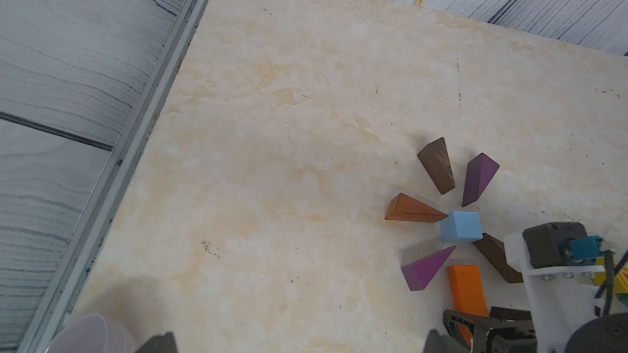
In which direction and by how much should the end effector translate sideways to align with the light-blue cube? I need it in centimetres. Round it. 19 to the right
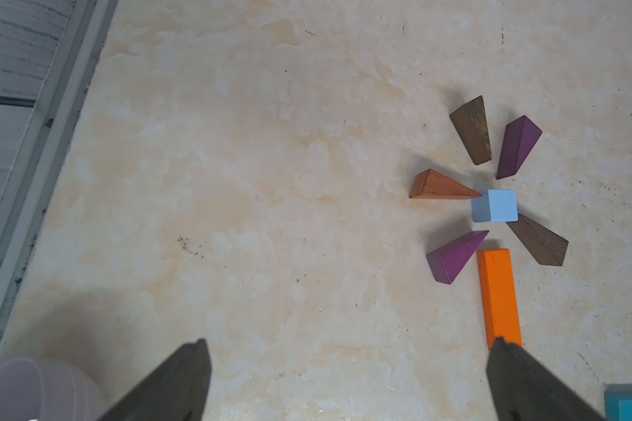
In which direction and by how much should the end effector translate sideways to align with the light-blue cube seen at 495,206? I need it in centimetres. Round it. 15 to the right
